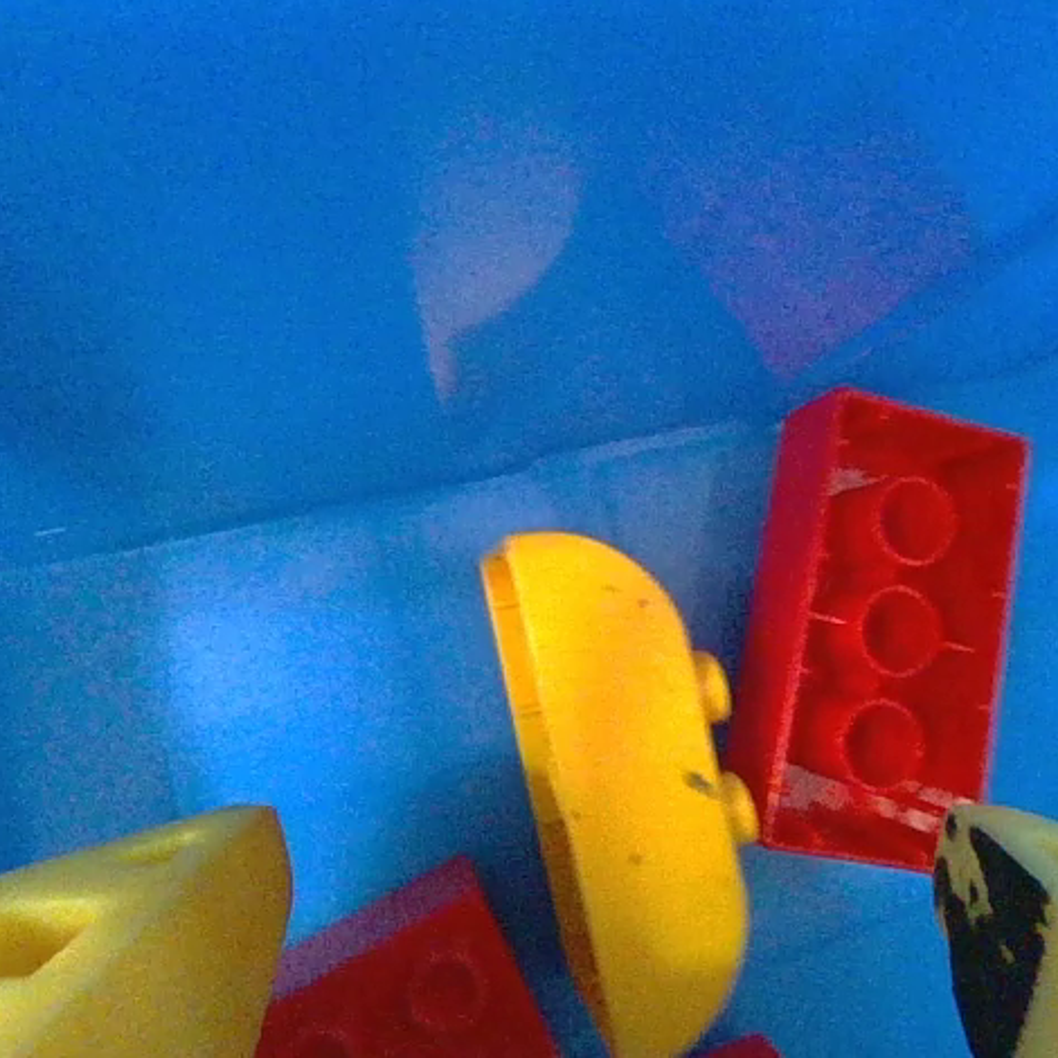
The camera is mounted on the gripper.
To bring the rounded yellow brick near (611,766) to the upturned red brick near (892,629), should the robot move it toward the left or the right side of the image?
Right

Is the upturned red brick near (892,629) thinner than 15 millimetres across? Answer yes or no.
No

